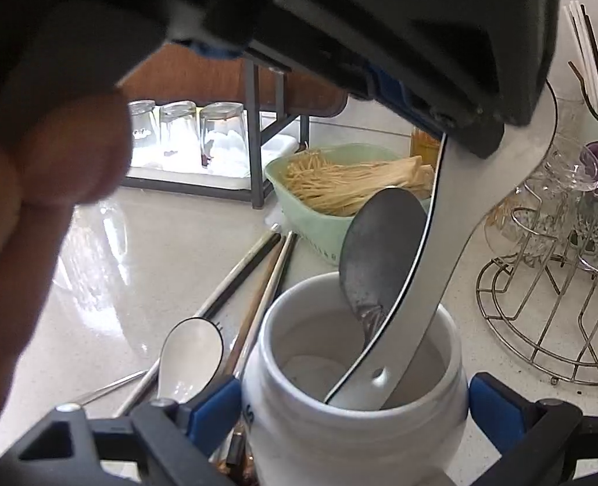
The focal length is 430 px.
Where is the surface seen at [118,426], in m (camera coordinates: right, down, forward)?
(-0.041, 0.039, 0.082)

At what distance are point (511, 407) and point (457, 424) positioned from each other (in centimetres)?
2.2

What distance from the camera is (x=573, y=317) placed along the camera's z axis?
302mm

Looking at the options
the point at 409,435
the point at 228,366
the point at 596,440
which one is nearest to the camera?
the point at 596,440

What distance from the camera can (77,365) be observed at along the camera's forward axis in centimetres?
28.3

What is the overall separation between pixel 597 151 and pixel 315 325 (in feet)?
0.92

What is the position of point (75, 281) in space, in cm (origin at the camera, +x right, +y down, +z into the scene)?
(-21.3, 3.2, 36.6)

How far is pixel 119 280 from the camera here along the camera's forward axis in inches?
14.42

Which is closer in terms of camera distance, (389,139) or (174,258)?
(174,258)

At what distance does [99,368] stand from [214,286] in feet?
0.39

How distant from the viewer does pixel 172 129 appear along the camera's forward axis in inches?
20.39

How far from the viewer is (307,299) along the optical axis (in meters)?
0.14

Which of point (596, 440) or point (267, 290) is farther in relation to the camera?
point (267, 290)

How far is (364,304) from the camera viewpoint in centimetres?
13.3

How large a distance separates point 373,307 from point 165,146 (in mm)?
481

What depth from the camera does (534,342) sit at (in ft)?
0.94

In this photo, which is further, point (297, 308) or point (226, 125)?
point (226, 125)

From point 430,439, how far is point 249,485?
143 millimetres

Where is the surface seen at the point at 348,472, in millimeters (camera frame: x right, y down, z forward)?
(12, 61, 103)

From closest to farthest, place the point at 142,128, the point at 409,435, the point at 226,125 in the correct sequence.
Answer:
the point at 409,435, the point at 226,125, the point at 142,128

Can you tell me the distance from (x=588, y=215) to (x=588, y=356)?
0.370 ft

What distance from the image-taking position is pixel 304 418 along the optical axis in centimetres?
10.5

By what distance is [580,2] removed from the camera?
1.145 ft
